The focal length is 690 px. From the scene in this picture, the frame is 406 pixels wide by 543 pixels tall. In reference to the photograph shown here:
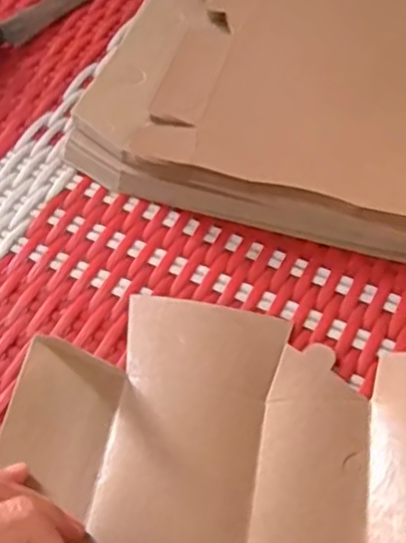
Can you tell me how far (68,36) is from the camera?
0.508 metres

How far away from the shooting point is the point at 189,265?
1.263ft

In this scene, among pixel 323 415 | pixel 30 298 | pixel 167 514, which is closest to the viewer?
pixel 167 514

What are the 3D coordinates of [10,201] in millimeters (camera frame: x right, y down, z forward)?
(-114, -40, 406)

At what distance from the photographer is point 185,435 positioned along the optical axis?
1.035ft

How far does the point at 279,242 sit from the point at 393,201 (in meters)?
0.063

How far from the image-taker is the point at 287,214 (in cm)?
39.0

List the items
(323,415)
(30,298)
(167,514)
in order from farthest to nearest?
1. (30,298)
2. (323,415)
3. (167,514)

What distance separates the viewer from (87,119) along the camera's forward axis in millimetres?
413

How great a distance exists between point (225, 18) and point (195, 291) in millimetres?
205

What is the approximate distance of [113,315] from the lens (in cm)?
35.9

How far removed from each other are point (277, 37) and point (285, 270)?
0.168 metres

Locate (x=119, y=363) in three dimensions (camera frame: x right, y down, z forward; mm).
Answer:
(-42, 47, 341)

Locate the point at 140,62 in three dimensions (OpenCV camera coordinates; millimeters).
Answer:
(-40, -129, 450)

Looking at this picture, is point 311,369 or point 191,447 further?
point 311,369

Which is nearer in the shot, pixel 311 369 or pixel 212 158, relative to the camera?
pixel 311 369

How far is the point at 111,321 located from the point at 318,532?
14.6cm

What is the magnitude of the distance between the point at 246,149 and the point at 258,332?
0.357 feet

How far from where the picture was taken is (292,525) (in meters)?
0.293

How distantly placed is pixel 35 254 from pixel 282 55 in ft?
0.659

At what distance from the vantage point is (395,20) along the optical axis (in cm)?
48.0

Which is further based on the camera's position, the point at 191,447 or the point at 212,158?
the point at 212,158

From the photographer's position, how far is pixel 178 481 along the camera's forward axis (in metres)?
0.301
